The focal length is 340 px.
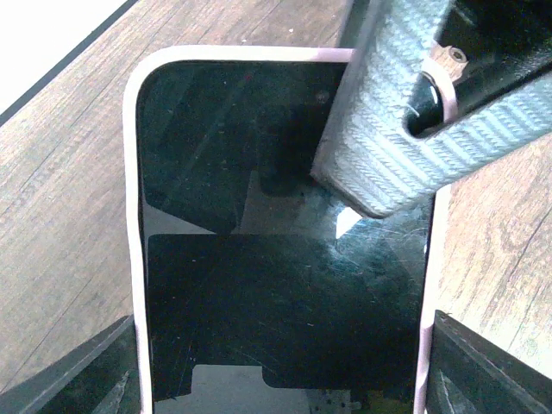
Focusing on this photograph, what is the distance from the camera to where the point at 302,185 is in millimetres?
77

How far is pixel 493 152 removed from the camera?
2.41 inches

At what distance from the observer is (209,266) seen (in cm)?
8.0

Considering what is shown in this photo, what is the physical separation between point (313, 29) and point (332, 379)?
38.0 centimetres

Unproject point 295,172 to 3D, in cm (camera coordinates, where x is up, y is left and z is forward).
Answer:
(0.8, -0.4, 7.6)

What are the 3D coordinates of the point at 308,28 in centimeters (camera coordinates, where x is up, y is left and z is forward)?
(20.4, -3.2, 37.6)

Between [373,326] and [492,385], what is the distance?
1.04 inches

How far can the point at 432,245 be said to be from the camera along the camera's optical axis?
0.078 m

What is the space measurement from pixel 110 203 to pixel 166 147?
11.15 inches

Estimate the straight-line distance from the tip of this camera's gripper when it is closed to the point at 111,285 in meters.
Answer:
0.248

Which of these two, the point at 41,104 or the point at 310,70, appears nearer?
the point at 310,70

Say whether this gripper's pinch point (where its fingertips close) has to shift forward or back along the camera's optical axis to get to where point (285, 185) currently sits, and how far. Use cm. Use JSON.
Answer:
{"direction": "back", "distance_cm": 1.8}

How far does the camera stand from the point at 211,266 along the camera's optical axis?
8.0cm

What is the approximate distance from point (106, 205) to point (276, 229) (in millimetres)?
295

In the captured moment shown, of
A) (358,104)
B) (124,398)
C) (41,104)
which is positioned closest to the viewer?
(358,104)

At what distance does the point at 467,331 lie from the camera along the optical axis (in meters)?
0.077

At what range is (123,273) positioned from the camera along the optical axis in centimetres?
29.5

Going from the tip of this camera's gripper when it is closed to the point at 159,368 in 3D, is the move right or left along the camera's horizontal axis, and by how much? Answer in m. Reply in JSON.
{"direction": "left", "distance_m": 0.031}

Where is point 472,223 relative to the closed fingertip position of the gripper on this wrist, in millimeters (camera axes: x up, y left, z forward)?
(23, -158, 181)

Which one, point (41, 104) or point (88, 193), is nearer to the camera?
point (88, 193)

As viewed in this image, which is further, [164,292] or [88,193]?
[88,193]

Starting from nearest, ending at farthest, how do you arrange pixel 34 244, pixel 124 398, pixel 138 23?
pixel 124 398
pixel 34 244
pixel 138 23

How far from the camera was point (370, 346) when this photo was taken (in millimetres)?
82

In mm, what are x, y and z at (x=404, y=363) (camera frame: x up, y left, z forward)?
(-38, -31, 83)

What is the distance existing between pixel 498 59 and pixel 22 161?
424 mm

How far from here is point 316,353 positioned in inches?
3.25

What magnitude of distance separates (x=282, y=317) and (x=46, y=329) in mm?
294
